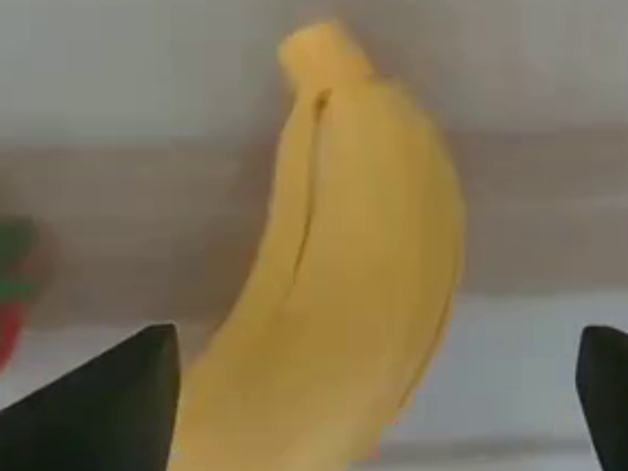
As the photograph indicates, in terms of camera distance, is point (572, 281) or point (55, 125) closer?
point (55, 125)

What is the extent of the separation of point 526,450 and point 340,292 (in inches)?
3.33

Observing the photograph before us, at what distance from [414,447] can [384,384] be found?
0.059 meters

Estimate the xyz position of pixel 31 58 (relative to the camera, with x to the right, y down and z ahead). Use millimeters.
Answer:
(-48, -30, 121)

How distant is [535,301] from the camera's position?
148mm

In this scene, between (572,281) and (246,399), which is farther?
(572,281)

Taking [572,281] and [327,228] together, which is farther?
[572,281]

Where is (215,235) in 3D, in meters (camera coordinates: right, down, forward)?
(-0.019, 0.000, 0.138)

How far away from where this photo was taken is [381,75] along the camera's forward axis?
12.5cm

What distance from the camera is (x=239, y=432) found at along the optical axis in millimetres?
120

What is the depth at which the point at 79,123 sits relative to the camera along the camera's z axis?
0.416 ft

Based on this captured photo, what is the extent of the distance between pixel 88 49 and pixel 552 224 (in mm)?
92

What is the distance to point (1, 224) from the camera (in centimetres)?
13.3

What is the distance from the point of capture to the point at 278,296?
0.373ft

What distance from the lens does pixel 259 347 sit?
0.116 metres

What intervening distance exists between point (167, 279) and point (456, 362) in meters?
0.064

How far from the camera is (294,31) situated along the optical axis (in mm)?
121
